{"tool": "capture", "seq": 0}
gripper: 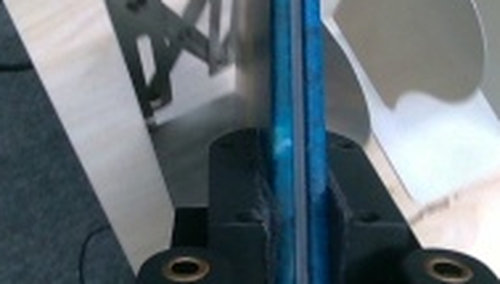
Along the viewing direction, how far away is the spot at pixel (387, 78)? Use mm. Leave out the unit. 362
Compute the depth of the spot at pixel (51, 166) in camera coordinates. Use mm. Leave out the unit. 1008
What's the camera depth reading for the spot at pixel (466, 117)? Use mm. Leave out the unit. 403
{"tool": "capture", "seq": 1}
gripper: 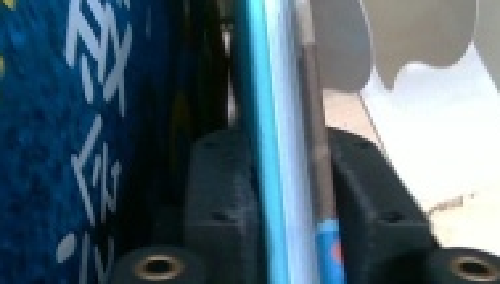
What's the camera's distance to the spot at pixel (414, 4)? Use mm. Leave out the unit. 289
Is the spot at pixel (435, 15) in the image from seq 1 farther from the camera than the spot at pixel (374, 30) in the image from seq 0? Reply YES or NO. NO
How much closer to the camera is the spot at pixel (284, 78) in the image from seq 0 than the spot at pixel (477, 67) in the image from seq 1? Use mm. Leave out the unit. 290
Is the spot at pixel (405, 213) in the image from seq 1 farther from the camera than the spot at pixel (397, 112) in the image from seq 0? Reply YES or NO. NO
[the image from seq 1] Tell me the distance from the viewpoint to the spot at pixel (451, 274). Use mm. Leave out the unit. 72
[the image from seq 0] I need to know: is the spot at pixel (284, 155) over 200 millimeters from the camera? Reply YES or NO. NO
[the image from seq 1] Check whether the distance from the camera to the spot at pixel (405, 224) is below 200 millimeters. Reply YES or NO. YES
